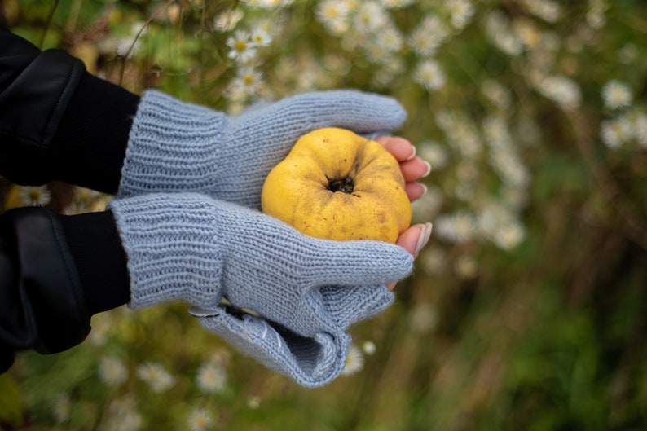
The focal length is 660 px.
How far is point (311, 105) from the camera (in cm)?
45.7
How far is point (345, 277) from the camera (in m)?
0.399
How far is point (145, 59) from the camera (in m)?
0.473
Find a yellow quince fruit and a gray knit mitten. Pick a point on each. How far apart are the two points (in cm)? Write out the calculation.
Yellow quince fruit: pixel (339, 187), depth: about 43.3 cm
Gray knit mitten: pixel (256, 279), depth: about 41.1 cm
Gap in the image plane: about 7.8 cm
Depth gap = 43.3 - 41.1 = 2.2 cm
Straight-line distance = sqrt(gap in the image plane^2 + depth gap^2) = sqrt(7.8^2 + 2.2^2) = 8.1 cm
